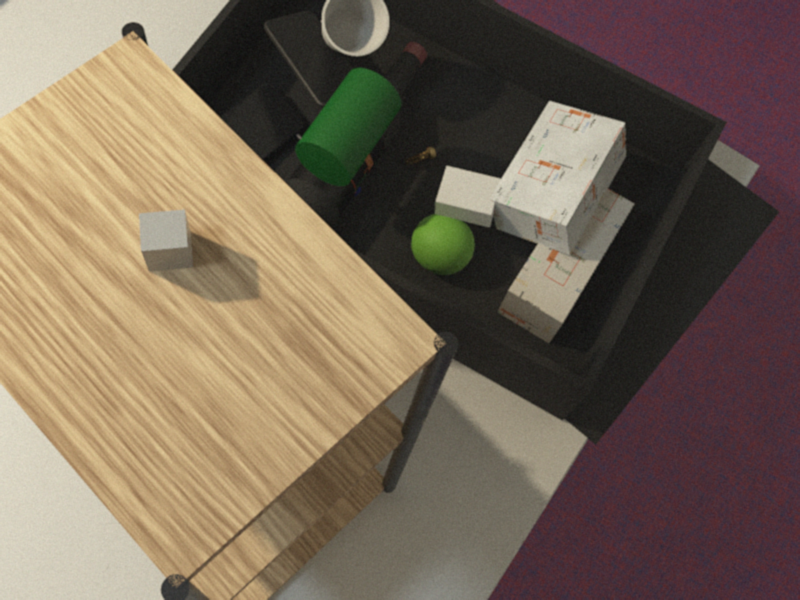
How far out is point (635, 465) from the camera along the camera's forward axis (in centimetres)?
194.6

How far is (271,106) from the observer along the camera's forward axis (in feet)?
4.005

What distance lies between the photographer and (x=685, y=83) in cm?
231.4

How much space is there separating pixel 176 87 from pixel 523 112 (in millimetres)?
688

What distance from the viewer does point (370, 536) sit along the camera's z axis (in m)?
1.064

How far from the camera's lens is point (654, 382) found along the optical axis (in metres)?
2.017

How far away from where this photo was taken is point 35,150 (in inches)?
25.98

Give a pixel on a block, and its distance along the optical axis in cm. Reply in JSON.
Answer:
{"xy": [165, 240], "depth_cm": 60.8}

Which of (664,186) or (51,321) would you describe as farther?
(664,186)

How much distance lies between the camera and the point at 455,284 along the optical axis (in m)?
1.182

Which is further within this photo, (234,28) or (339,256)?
(234,28)

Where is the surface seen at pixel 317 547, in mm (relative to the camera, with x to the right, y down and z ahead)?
(-90, 269, 1039)

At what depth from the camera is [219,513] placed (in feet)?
1.902

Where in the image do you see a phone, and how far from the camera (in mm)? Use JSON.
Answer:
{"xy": [309, 54], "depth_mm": 1181}

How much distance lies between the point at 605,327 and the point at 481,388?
0.163 metres

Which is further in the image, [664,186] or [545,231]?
[664,186]

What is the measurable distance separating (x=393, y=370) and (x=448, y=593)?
51.0 cm

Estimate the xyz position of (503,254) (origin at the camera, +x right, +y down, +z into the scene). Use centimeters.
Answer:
(13.0, -5.7, 120.3)

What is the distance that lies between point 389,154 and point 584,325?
33.3 centimetres
